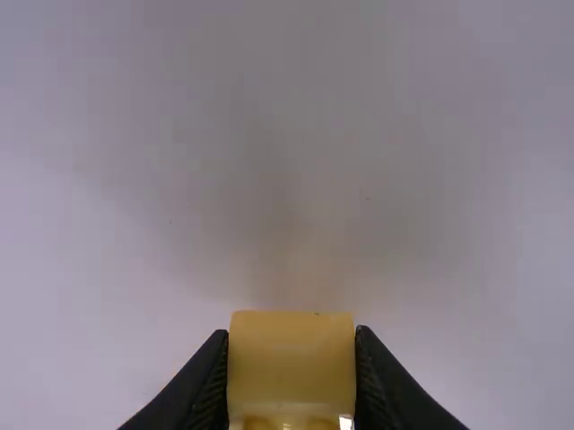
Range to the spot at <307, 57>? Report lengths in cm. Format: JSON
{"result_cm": 8.5}
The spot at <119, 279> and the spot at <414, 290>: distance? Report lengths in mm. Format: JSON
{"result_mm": 112}
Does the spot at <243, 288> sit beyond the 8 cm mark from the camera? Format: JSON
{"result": true}
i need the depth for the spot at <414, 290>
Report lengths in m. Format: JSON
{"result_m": 0.120}
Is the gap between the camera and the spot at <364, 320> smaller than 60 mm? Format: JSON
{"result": false}
